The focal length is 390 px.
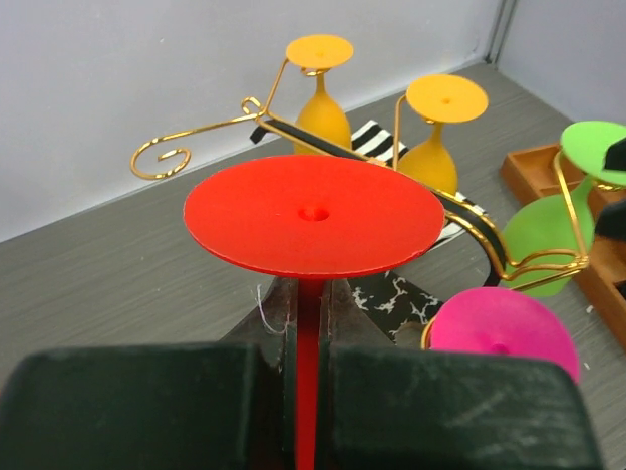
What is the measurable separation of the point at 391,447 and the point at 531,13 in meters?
1.011

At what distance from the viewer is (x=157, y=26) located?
22.76 inches

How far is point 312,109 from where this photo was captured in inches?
19.19

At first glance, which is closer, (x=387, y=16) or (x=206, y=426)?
(x=206, y=426)

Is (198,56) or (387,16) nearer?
(198,56)

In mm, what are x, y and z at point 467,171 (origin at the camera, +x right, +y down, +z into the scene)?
(276, -113, 696)

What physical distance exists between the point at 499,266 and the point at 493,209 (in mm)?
388

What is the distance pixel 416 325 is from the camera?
0.516m

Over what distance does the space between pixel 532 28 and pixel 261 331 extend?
981 millimetres

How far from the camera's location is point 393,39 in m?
0.782

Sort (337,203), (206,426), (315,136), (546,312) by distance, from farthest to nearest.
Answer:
1. (315,136)
2. (546,312)
3. (337,203)
4. (206,426)

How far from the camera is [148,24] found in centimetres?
57.1

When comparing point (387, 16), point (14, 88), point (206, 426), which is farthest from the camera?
point (387, 16)

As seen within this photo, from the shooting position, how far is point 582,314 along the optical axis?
0.525 metres

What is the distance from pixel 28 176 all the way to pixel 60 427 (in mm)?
769

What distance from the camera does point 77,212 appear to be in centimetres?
72.3

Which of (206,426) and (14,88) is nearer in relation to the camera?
(206,426)

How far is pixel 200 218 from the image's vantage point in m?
0.112

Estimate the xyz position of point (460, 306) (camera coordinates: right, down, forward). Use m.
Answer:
(0.086, 0.042, 0.228)

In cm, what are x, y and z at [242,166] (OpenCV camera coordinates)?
(-2.5, -2.4, 14.0)

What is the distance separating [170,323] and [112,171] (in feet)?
1.051

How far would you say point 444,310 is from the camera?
22.7 cm

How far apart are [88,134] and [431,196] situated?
67.6cm
